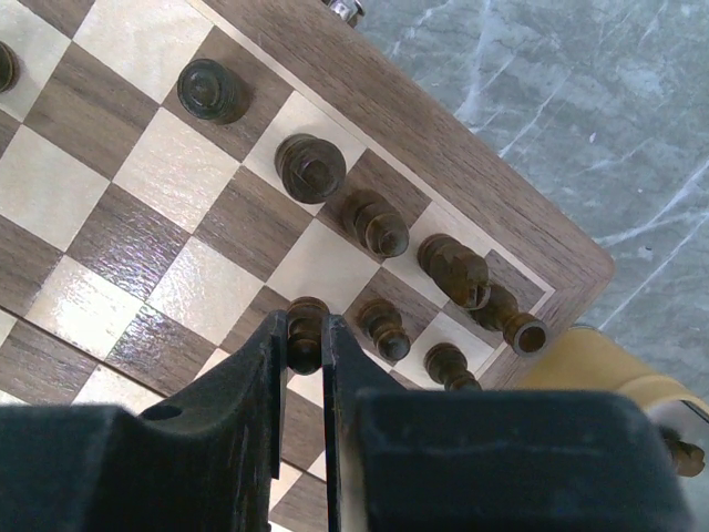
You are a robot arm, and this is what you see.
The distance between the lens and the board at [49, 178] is 14.8 centimetres.
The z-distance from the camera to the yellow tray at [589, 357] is 21.1 centimetres.
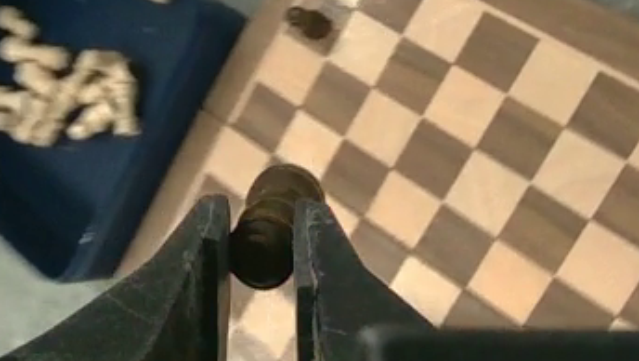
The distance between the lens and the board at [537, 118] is 37.5 centimetres.
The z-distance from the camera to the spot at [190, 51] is 42.3 centimetres.
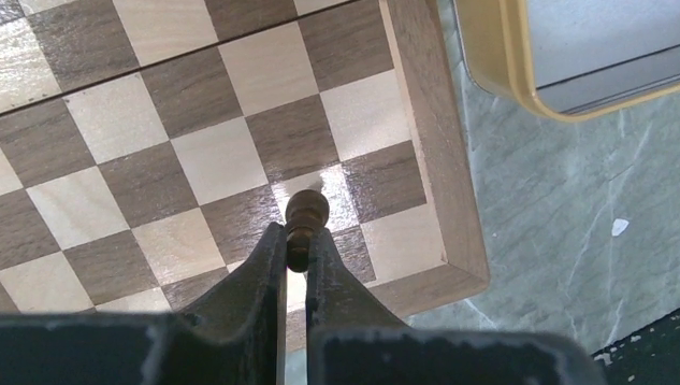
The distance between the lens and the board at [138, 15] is 16.1 centimetres.
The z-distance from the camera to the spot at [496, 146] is 22.6 centimetres.
